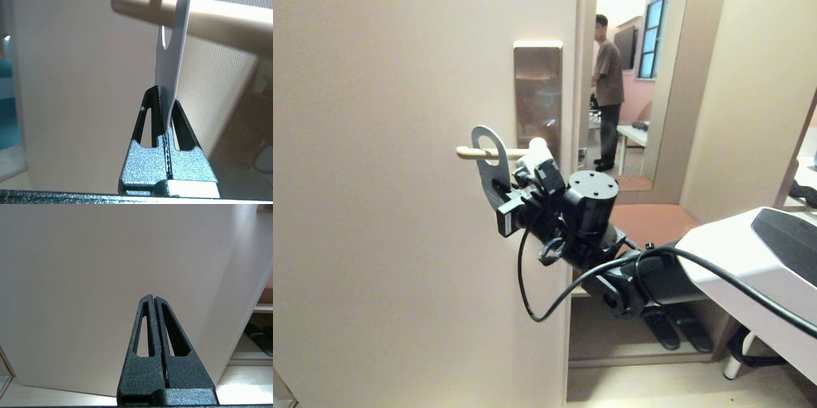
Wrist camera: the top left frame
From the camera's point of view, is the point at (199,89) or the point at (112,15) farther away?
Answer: point at (112,15)
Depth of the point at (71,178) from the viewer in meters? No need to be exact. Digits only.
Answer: 0.50
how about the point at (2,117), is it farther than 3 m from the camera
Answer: no
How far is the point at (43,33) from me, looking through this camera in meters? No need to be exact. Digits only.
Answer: 0.46
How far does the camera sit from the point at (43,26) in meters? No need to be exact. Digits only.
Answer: 0.46
